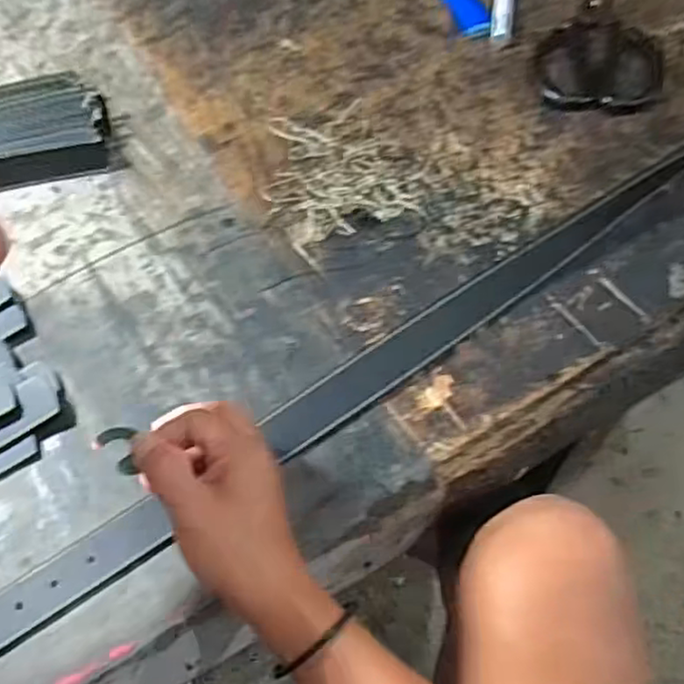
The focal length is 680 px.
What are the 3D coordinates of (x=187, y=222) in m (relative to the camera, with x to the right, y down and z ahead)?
(-0.125, -0.092, 0.548)

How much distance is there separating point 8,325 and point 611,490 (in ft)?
3.739

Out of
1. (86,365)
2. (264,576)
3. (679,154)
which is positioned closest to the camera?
(264,576)

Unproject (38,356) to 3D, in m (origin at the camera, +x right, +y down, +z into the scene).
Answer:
(-0.221, 0.010, 0.469)

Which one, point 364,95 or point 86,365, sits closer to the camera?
point 86,365

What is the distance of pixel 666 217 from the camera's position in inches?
22.31

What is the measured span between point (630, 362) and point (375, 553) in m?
0.229

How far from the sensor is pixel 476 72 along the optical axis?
66.3 cm

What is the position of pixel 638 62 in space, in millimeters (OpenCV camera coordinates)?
(240, -226, 658)

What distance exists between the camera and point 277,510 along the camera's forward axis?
1.160ft

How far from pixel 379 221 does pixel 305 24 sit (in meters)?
0.252

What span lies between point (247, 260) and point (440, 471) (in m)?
0.216

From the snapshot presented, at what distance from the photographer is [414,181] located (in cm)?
58.3

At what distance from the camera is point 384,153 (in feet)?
1.970

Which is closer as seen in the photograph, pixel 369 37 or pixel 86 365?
pixel 86 365

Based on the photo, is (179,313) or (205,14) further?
(205,14)

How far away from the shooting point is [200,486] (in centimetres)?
34.5

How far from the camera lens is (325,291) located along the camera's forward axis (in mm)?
517

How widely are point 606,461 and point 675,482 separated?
11.5 cm

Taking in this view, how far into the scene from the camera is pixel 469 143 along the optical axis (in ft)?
2.015

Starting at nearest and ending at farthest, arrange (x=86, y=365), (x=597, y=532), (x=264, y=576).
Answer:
(x=264, y=576)
(x=597, y=532)
(x=86, y=365)

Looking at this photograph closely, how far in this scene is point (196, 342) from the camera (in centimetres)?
48.6

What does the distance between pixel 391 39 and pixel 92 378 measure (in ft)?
1.415
